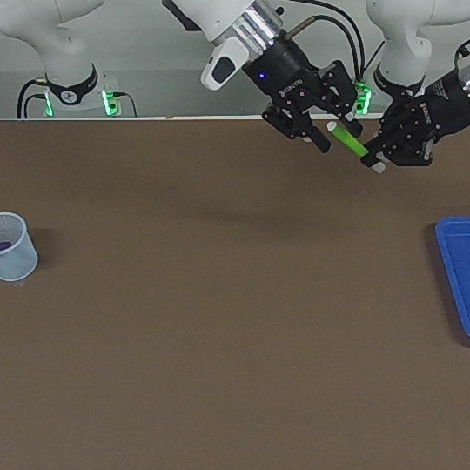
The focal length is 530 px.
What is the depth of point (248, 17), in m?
0.646
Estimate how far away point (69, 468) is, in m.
0.806
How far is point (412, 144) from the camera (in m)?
0.726
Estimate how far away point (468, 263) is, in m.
1.020
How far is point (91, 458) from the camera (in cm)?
81.7
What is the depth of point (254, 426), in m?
0.846
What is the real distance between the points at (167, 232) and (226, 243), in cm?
11.9
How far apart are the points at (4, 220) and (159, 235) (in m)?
0.284
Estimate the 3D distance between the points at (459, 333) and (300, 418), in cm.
31.9
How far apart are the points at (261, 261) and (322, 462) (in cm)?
36.7
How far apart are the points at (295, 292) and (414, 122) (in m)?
0.397
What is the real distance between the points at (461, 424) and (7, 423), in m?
0.720
